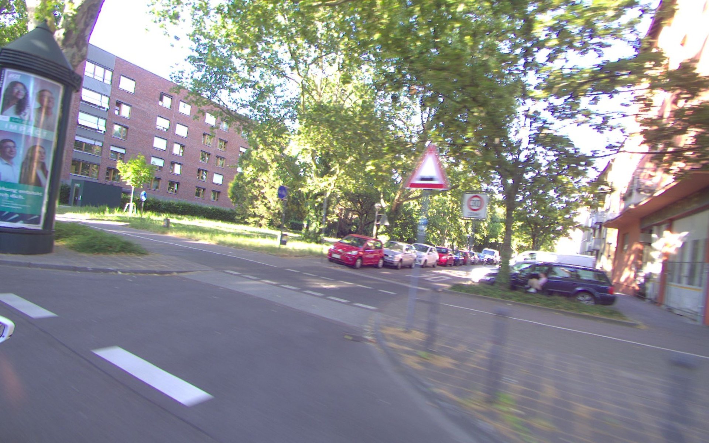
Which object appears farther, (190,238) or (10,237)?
(190,238)

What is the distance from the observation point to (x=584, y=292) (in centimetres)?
1278

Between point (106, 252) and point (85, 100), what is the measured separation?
49710 mm

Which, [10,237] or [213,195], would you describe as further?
[213,195]

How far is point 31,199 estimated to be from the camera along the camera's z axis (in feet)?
27.8

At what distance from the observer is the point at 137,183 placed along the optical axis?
3098 cm

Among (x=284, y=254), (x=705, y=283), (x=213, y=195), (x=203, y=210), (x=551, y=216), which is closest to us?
(x=705, y=283)

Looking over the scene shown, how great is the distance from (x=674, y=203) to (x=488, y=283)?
9.39 metres

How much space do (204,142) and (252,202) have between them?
23.4 metres

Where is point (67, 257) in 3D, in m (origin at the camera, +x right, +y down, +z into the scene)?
(-7.09, 0.60, 8.94)

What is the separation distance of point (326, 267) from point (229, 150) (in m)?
59.4

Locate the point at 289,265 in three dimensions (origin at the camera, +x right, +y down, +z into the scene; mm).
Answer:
(-2496, 1249, 13707)

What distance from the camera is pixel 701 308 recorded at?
1187 cm

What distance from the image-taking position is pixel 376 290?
34.8 feet

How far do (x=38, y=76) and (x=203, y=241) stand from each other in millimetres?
10997

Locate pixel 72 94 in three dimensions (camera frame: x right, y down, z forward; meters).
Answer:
(-7.13, -3.30, 9.15)

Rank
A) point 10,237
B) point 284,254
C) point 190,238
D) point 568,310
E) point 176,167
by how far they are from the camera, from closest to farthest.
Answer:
1. point 10,237
2. point 568,310
3. point 284,254
4. point 190,238
5. point 176,167

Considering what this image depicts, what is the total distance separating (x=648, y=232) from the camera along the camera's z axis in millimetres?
21311

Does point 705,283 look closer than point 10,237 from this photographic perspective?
No

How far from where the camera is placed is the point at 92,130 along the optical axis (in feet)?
159

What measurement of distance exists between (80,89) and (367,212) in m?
37.8

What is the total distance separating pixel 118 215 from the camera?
29.0m

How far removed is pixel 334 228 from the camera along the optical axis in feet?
180
